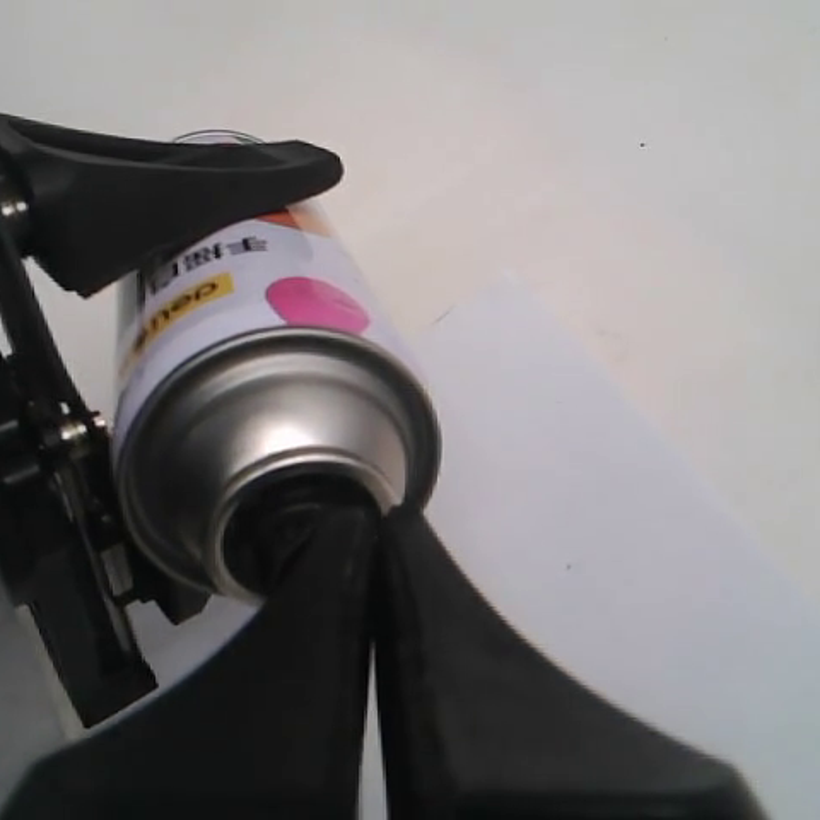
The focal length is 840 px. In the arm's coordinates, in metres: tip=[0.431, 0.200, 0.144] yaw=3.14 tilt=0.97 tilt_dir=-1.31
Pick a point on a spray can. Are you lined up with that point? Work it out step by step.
Spray can: pixel (270, 429)
Going straight down, the gripper lands at: (541, 766)
Error right in the picture ~ -0.015 m
Error up in the picture ~ 0.028 m
Picture right, in the arm's axes = (cos(yaw), sin(yaw)) = (cos(3.14), sin(3.14)) = (-1.000, 0.002)
Picture up, in the arm's axes = (-sin(yaw), cos(yaw)) = (-0.002, -1.000)
Move = error right * picture right + error up * picture up = -0.015 * (-1.000, 0.002) + 0.028 * (-0.002, -1.000) = (0.015, -0.028) m
New position = tip + move = (0.431, 0.200) + (0.015, -0.028) = (0.446, 0.172) m
Length of the move = sqrt(0.015**2 + (-0.028)**2) = 0.032 m
Lined up (within 0.02 m)? 0.032 >= 0.02, so no
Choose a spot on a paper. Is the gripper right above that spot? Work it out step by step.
Paper: pixel (586, 564)
Going straight down, the gripper lands at: (541, 766)
Error right in the picture ~ 0.021 m
Error up in the picture ~ 0.058 m
Picture right, in the arm's axes = (cos(yaw), sin(yaw)) = (cos(3.14), sin(3.14)) = (-1.000, 0.002)
Picture up, in the arm's axes = (-sin(yaw), cos(yaw)) = (-0.002, -1.000)
Move = error right * picture right + error up * picture up = 0.021 * (-1.000, 0.002) + 0.058 * (-0.002, -1.000) = (-0.021, -0.058) m
New position = tip + move = (0.431, 0.200) + (-0.021, -0.058) = (0.410, 0.142) m
Length of the move = sqrt((-0.021)**2 + (-0.058)**2) = 0.062 m
Lined up (within 0.02 m)? 0.062 >= 0.02, so no
